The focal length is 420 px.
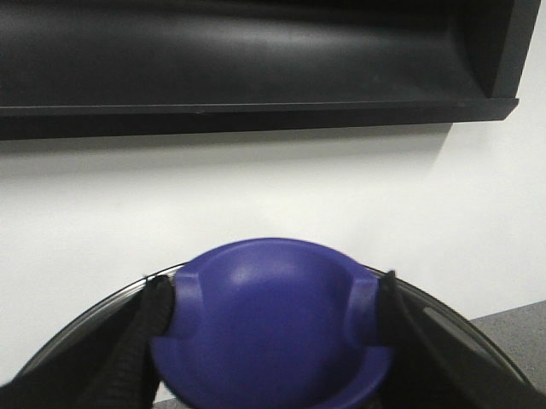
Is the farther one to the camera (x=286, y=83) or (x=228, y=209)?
(x=228, y=209)

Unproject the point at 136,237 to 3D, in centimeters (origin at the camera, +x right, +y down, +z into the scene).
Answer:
(-12.6, 4.6, 38.8)

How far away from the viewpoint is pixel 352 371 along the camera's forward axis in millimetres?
99

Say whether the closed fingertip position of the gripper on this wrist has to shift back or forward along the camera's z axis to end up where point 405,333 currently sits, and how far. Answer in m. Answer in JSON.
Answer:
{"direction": "back", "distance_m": 0.025}

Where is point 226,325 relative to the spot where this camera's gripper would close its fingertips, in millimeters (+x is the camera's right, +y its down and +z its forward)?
(-12, 3, -6)

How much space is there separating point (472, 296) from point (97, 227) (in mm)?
505

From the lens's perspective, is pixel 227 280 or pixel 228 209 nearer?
pixel 227 280

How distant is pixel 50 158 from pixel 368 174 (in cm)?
31.1

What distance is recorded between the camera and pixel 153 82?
30.6 cm

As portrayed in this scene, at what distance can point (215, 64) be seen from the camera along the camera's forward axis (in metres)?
0.33

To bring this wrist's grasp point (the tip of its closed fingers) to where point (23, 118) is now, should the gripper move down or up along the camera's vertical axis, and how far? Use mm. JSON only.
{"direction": "up", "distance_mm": 76}

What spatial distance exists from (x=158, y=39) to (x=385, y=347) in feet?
0.92

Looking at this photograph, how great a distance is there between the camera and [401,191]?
0.49 m

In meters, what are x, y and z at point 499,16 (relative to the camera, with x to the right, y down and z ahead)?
(0.208, -0.157, 0.391)

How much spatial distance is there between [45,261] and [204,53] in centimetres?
22.3

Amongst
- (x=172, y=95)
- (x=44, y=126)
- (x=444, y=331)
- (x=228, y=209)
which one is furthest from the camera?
(x=228, y=209)

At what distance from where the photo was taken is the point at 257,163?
0.41 m

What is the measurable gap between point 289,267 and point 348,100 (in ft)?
0.86

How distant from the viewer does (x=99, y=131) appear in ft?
0.94

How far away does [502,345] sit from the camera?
56.0 centimetres

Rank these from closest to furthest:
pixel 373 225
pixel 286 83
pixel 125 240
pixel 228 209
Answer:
pixel 286 83 < pixel 125 240 < pixel 228 209 < pixel 373 225

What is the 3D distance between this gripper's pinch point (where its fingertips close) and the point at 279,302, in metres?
0.003

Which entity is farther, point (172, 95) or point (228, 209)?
point (228, 209)

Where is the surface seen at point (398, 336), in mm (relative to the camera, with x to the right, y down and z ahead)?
(28, 34, 95)

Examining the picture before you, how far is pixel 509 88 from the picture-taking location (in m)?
0.41

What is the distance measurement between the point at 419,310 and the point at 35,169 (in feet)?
1.09

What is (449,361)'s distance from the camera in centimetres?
7.5
